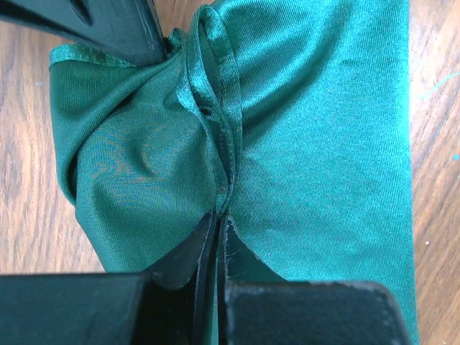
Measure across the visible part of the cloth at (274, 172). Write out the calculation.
Actual size ≈ 17.6 cm
Opposite edges: (59, 179), (409, 169)
Apparent size = √((409 − 59)² + (179 − 169)²) = 350 px
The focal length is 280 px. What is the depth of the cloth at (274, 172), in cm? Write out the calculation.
Depth = focal length × actual size / apparent size = 280 × 17.6 / 350 = 14.1 cm
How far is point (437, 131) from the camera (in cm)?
13.6
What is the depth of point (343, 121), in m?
0.134
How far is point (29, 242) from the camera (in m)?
0.168
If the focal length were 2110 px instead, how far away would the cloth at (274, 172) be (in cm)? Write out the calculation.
Depth = focal length × actual size / apparent size = 2110 × 17.6 / 350 = 106.1 cm
